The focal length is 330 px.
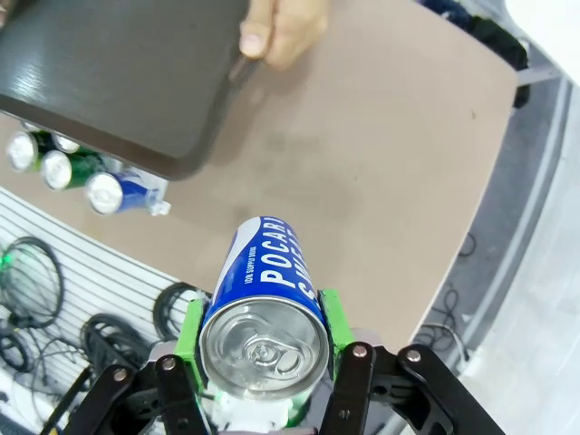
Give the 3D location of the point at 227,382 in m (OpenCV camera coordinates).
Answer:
(-0.024, 0.060, 0.115)

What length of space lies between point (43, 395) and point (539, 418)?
1763 millimetres

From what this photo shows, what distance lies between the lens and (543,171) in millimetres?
1474

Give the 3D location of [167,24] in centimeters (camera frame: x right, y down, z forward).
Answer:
(-12.9, -21.1, 28.6)

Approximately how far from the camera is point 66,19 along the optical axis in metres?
0.27

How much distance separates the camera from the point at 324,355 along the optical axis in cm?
11.5

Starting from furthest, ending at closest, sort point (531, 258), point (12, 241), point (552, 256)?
point (531, 258) > point (552, 256) > point (12, 241)

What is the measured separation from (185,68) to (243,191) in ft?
0.76

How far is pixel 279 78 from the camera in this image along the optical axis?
46.9 cm

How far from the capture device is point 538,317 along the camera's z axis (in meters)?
1.21

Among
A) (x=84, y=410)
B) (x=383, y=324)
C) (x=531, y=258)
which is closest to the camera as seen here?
(x=84, y=410)

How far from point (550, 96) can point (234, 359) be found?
2.20 m

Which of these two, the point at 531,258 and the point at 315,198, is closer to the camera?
the point at 315,198

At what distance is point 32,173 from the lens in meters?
0.47

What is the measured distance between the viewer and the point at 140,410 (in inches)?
3.52

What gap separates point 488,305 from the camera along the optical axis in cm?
157.8

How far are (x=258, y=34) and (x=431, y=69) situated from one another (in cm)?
36.3

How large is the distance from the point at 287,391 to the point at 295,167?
1.335 ft

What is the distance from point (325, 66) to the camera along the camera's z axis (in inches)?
18.42

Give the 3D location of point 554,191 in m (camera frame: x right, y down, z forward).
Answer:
(1.449, -0.181, 1.398)

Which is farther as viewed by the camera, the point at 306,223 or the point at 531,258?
the point at 531,258

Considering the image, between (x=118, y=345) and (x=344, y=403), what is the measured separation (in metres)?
0.76

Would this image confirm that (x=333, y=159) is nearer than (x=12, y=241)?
Yes
